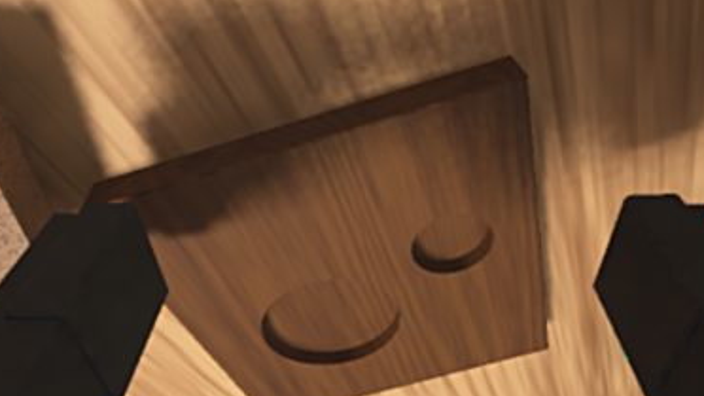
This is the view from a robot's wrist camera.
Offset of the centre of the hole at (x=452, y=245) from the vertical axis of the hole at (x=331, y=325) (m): 0.05
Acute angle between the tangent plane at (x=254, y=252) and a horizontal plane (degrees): 0
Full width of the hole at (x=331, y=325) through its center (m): 0.04
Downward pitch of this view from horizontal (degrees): 49
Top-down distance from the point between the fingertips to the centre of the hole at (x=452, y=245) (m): 0.03
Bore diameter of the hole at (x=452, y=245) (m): 0.02
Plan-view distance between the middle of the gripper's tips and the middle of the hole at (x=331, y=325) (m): 0.05
